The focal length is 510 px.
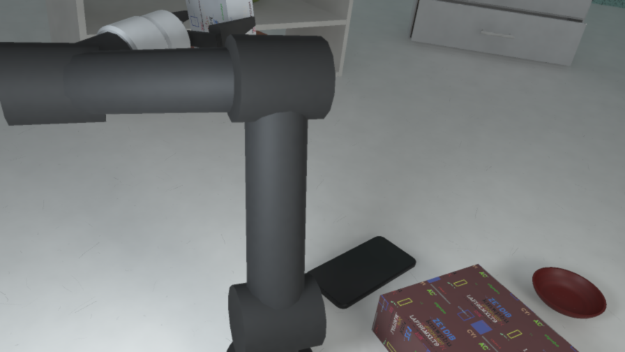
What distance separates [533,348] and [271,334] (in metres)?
0.291

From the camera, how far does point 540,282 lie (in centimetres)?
71.7

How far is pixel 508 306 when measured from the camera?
594 millimetres

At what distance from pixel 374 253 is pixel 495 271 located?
18.2cm

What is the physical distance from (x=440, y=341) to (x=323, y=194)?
379 mm

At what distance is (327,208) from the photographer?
83.1cm

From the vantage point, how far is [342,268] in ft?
2.274

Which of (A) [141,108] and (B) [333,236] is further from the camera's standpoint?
(B) [333,236]

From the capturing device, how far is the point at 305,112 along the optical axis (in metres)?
0.415

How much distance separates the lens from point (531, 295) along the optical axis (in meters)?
0.705

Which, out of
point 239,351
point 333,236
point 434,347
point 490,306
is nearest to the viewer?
point 239,351

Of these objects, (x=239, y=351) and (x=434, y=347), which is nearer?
(x=239, y=351)

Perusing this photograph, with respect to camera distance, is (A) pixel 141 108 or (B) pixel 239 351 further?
(B) pixel 239 351

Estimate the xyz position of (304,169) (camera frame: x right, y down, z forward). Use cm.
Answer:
(-0.7, -0.6, 43.8)

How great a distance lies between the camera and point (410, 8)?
7.658 ft

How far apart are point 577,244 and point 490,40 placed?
1.117m

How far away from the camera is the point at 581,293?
0.710 metres

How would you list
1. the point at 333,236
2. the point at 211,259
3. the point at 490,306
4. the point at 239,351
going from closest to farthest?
the point at 239,351 → the point at 490,306 → the point at 211,259 → the point at 333,236

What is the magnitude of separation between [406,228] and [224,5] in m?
0.440

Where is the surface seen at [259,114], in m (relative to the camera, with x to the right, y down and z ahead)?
(-0.042, -0.049, 0.402)

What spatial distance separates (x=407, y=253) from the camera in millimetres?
738

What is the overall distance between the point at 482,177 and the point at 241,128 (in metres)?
0.493

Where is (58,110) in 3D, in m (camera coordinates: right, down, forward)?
(-0.215, -0.055, 0.428)
